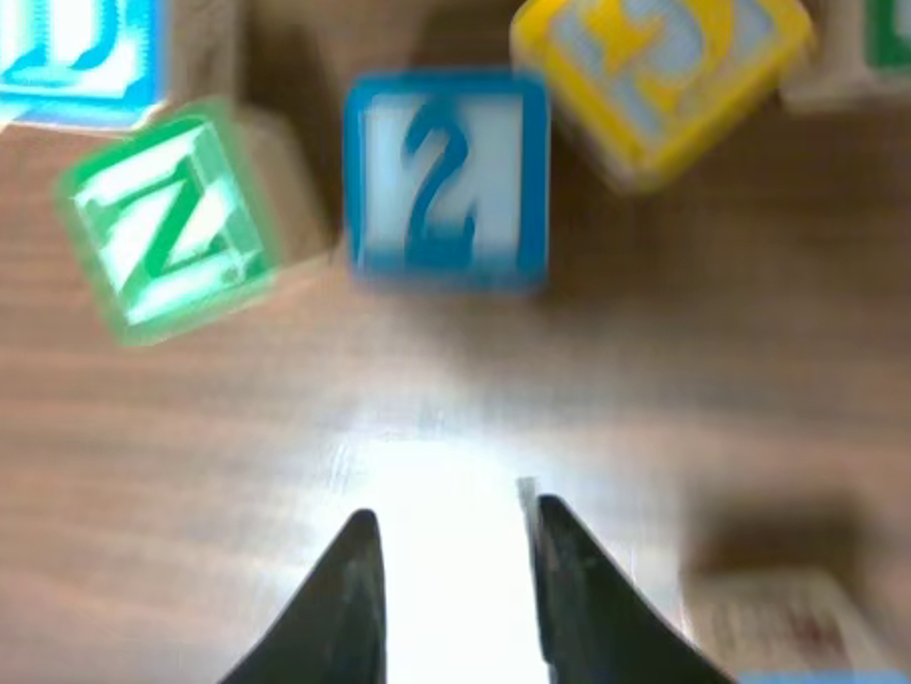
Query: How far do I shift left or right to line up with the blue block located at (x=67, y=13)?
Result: For the fingers to line up with the blue block located at (x=67, y=13), the hand should shift 5.8 centimeters left.
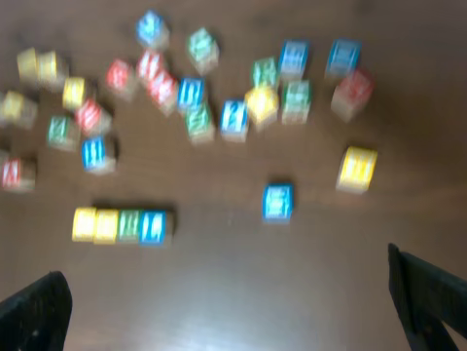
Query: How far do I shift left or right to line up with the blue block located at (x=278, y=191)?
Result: For the fingers to line up with the blue block located at (x=278, y=191), the hand should shift 6.4 centimeters right.
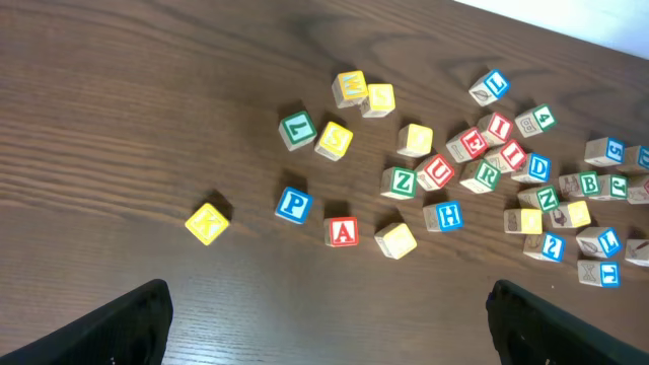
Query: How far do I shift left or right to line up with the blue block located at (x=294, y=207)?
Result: For the fingers to line up with the blue block located at (x=294, y=207), the hand should shift 3.3 centimeters left.
